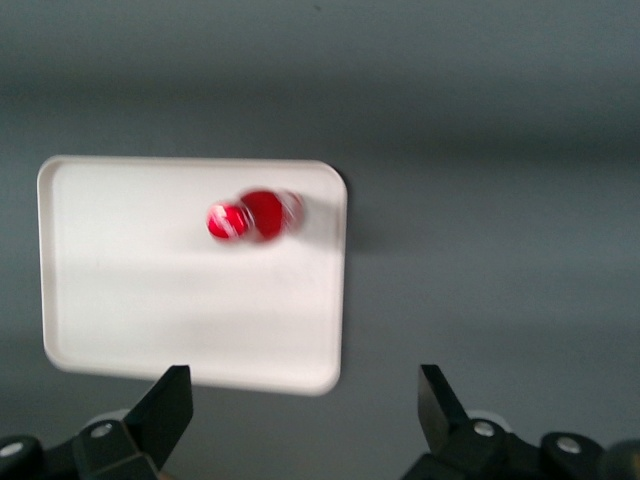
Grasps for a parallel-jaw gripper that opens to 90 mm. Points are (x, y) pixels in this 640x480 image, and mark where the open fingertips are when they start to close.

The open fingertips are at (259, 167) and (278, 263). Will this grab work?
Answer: No

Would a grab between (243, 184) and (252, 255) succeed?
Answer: Yes

